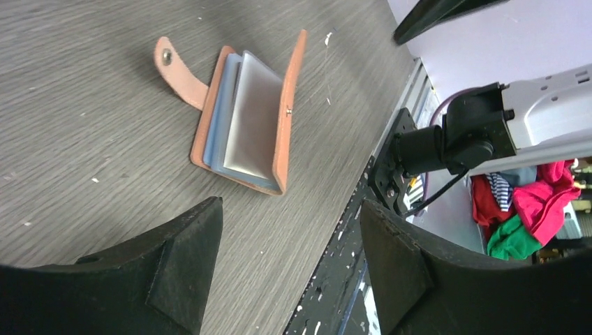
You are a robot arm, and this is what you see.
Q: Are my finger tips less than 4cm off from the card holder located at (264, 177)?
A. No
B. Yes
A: A
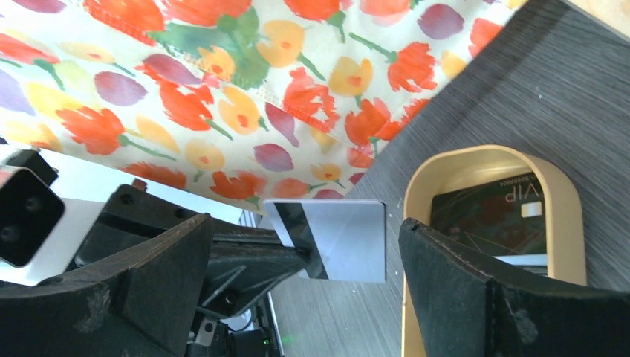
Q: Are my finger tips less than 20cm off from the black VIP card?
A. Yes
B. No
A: A
